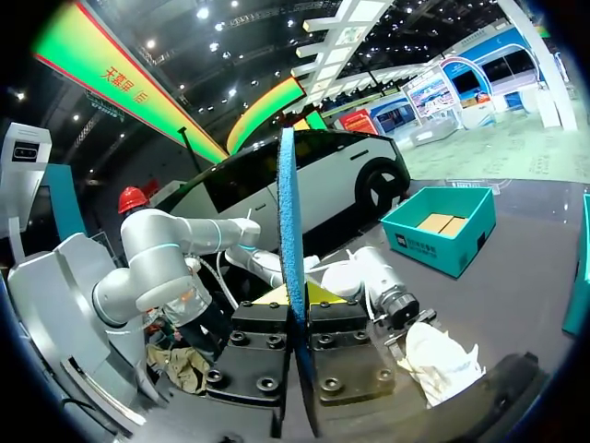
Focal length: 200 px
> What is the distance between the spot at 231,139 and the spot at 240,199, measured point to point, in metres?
Roughly 4.86 meters
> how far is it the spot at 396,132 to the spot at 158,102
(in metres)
Roughly 8.18 meters
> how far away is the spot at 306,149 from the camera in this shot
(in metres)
Roughly 2.65 meters
